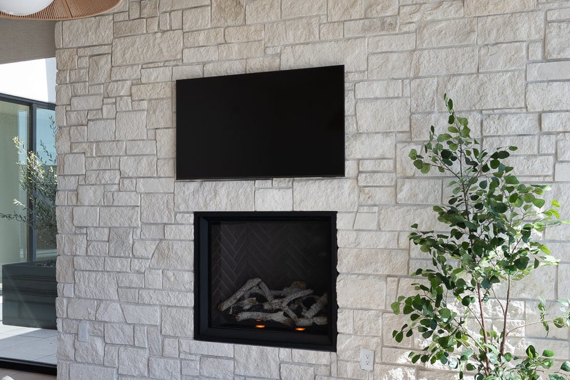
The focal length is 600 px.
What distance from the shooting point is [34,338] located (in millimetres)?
4183

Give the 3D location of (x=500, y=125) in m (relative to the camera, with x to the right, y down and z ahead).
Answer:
(1.03, -0.31, 2.88)

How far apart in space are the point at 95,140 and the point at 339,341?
77.3 inches

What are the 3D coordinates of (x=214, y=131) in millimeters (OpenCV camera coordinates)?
(-405, -335, 3453)

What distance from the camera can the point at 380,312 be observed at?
3.07 m

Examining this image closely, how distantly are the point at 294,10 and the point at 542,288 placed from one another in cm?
192

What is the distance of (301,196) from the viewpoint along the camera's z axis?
327cm

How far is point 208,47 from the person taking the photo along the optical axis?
11.5 ft

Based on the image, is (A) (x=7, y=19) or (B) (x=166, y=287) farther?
(A) (x=7, y=19)

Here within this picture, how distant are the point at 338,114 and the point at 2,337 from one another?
9.74 feet

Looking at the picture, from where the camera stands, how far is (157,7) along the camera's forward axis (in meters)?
3.66

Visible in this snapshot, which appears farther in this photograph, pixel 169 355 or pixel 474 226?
pixel 169 355

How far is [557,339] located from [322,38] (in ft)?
6.25

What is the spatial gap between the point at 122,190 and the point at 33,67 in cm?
122

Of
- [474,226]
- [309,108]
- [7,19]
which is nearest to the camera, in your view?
[474,226]

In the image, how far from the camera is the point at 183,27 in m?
3.58

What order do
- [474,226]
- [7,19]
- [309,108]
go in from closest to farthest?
1. [474,226]
2. [309,108]
3. [7,19]

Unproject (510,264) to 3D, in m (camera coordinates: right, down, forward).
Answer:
(0.92, 0.31, 2.45)

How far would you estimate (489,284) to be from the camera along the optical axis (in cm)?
242

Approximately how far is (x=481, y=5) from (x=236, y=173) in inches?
60.4

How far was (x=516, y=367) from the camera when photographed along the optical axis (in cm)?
247

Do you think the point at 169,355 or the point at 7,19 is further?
the point at 7,19

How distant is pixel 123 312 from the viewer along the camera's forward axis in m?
3.67
